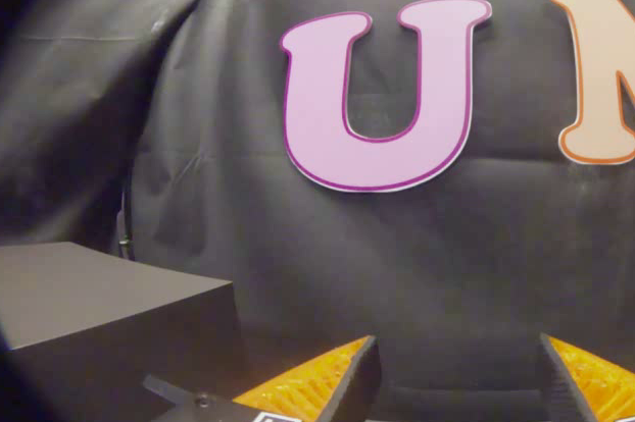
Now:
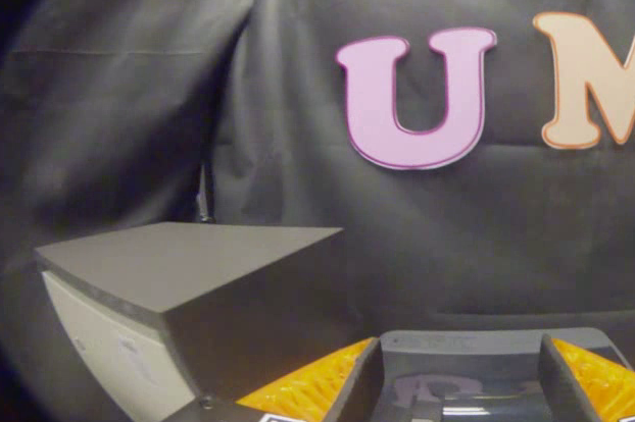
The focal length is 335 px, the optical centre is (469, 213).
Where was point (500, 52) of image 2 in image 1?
[496, 29]
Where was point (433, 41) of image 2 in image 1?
[405, 14]
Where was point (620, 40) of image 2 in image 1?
out of view
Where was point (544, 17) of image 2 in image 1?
out of view
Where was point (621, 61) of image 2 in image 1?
out of view
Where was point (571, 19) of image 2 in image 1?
out of view
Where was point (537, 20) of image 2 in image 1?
out of view
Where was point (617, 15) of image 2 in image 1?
out of view
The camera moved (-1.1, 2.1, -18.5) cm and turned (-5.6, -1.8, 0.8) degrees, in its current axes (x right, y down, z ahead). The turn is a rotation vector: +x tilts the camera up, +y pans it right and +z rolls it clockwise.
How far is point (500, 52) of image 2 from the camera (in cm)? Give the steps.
Match in image 1: (496, 29)
Lens distortion: too large to triangulate
Depth: about 52.9 cm
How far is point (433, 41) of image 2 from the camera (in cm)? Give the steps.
Match in image 1: (405, 14)
Lens distortion: too large to triangulate
Depth: about 52.3 cm
